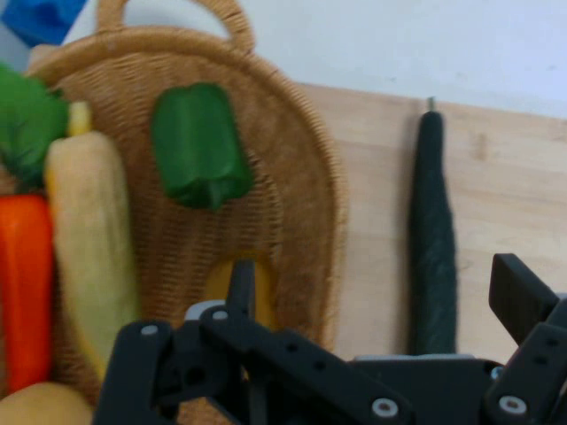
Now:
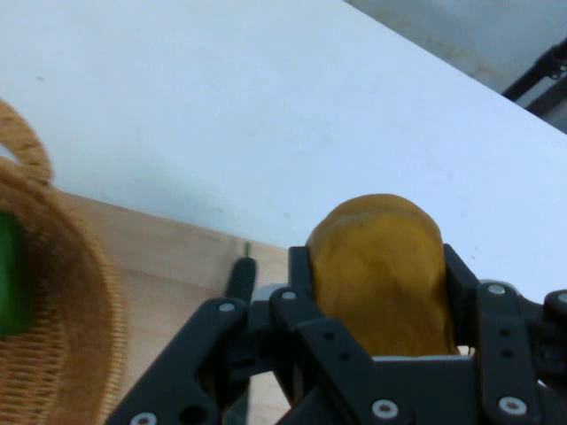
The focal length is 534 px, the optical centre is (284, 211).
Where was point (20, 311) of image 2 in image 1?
[244, 170]
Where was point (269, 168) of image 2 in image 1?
[440, 27]
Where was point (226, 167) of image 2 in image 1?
[396, 33]
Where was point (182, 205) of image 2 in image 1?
[359, 76]
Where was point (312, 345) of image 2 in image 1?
on the gripper
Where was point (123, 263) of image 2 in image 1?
hidden
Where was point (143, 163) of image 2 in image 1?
[317, 41]
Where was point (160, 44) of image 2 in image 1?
out of view
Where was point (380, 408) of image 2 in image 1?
on the gripper
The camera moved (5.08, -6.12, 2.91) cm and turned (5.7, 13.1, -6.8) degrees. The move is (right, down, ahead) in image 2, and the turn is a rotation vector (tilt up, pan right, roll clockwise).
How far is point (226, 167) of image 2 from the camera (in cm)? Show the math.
Match in image 1: (396, 33)
Lens distortion: small
With the camera's turn undone = (396, 33) rotated by (-5.7, -13.1, 6.8) degrees = (287, 101)
Parallax in y = 101 - 167 = -66 px
Pixels from centre = 101 - 211 = -110 px
Depth = (focal length · move down - pixels from centre · move ahead) / parallax = (534 · (-6.12) - (-110) · 2.91) / (-66) = (-3268.08 - (-320.1)) / (-66) = -2947.98 / (-66) = 44.7 cm
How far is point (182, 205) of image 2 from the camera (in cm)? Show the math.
Match in image 1: (359, 76)
Lens distortion: small
With the camera's turn undone = (359, 76) rotated by (-5.7, -13.1, 6.8) degrees = (248, 135)
Parallax in y = 135 - 205 = -70 px
Pixels from centre = 135 - 211 = -76 px
Depth = (focal length · move down - pixels from centre · move ahead) / parallax = (534 · (-6.12) - (-76) · 2.91) / (-70) = (-3268.08 - (-221.16)) / (-70) = -3046.92 / (-70) = 43.5 cm
